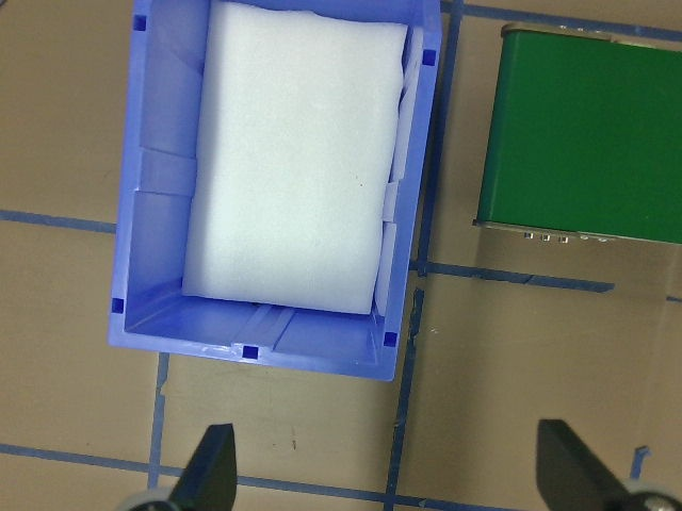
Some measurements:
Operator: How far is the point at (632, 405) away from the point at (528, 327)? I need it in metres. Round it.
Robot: 0.13 metres.
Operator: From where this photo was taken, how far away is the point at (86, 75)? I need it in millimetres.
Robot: 457 millimetres.
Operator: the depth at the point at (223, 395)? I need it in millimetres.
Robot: 486 millimetres.
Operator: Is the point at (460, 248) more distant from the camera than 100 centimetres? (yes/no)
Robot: No.
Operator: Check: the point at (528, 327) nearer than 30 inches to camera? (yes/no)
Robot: Yes.
